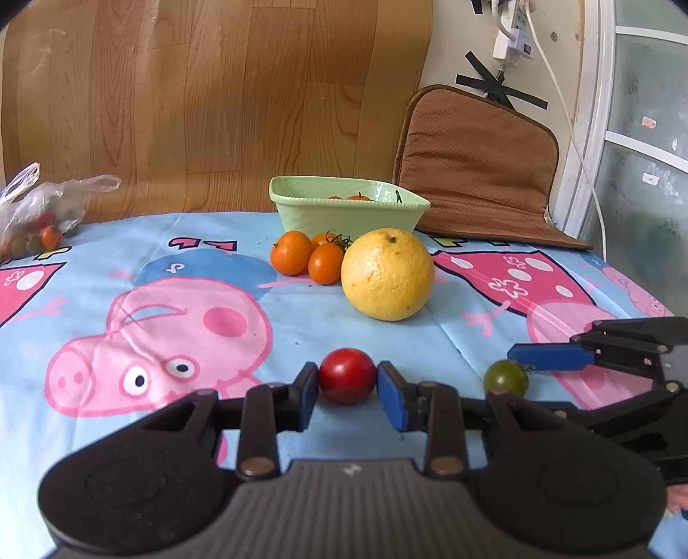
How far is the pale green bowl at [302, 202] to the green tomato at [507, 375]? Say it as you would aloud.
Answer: twenty-two centimetres
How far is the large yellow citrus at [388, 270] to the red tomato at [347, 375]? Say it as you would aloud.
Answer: eight centimetres
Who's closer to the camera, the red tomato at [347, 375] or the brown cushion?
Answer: the red tomato
